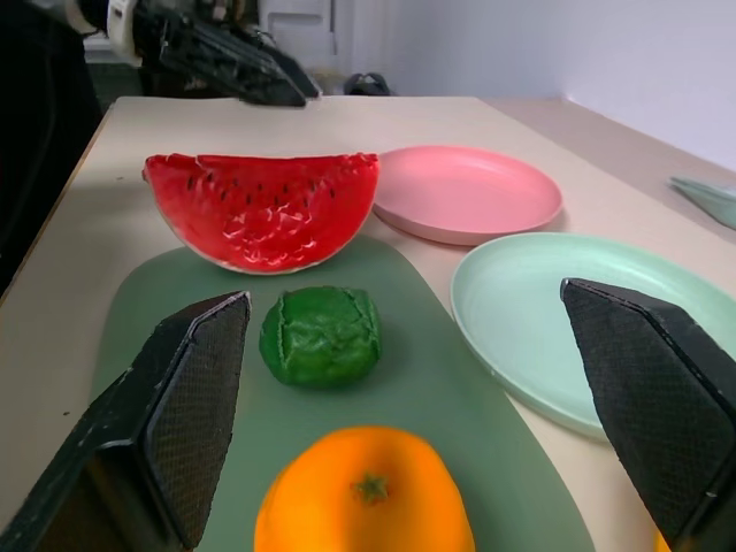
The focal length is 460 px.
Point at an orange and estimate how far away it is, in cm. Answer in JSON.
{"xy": [365, 510], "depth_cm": 14.0}
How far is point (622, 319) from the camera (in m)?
0.079
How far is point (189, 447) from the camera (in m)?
0.067
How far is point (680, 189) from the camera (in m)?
0.520
